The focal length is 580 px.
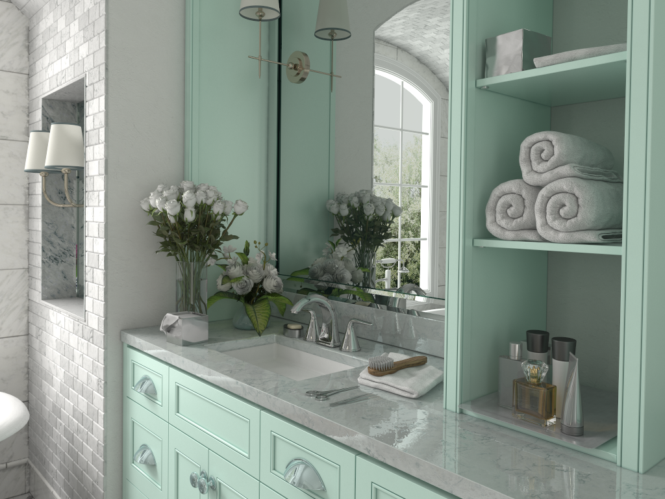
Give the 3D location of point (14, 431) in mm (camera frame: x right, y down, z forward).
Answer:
(-1344, 872, 2432)

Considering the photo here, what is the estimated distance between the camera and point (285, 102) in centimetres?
278

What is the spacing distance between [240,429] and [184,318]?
0.58 m

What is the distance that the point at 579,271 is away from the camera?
170 cm

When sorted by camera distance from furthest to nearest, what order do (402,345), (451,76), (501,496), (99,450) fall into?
(99,450)
(402,345)
(451,76)
(501,496)

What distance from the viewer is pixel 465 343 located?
1.50 meters

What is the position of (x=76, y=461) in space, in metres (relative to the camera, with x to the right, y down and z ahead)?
(-1.20, 1.11, 2.70)

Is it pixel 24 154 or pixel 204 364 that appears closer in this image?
pixel 204 364

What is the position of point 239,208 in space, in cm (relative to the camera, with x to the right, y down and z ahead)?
(-38, -7, 237)

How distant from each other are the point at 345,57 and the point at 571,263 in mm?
1295

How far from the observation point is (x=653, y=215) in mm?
1159

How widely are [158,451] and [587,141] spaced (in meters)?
1.86

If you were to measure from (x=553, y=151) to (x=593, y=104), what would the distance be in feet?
1.37

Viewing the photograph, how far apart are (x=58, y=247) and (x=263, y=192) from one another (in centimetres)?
124

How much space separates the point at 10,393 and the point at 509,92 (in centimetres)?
317

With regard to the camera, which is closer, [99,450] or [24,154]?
[99,450]

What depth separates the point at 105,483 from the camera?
2.44 metres

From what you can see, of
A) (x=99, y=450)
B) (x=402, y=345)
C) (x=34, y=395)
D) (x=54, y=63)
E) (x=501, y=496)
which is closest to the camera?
(x=501, y=496)

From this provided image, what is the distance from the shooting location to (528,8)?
1664 mm

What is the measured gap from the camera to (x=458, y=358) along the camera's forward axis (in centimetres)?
149

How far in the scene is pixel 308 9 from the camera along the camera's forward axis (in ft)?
8.67

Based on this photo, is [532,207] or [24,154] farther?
[24,154]

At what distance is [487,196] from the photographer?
1.55 meters
